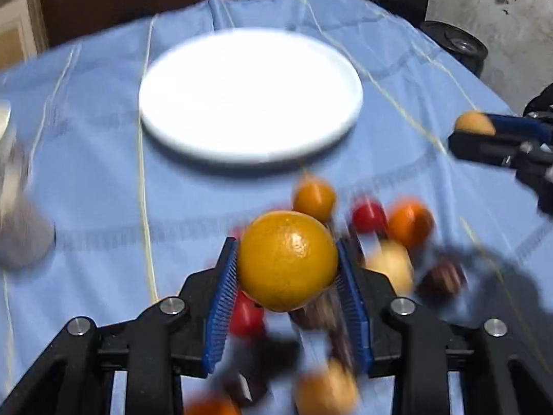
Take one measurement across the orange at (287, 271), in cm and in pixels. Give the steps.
Real size ~ 3.7 cm
Edge pixels: (285, 312), (291, 211)
Apparent size = sqrt((291 - 285)**2 + (312 - 211)**2) = 101 px
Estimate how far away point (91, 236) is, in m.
0.24
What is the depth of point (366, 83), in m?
0.41
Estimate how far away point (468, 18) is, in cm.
133.6
